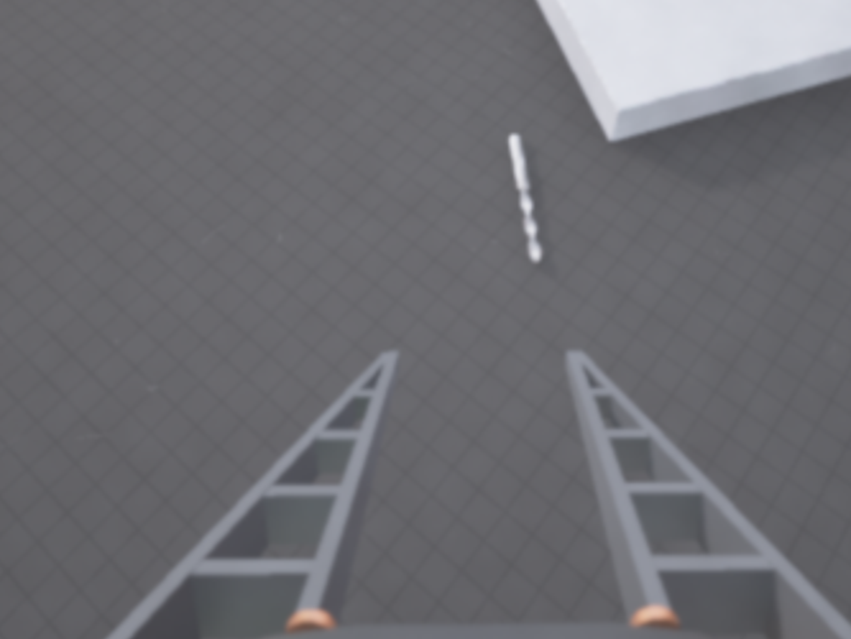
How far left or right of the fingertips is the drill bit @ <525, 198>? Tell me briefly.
Looks like 0.02 m to the right.

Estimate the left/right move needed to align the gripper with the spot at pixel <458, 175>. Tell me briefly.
Around 0.01 m to the left.

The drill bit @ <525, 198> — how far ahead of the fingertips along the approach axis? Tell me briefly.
Close to 0.11 m.

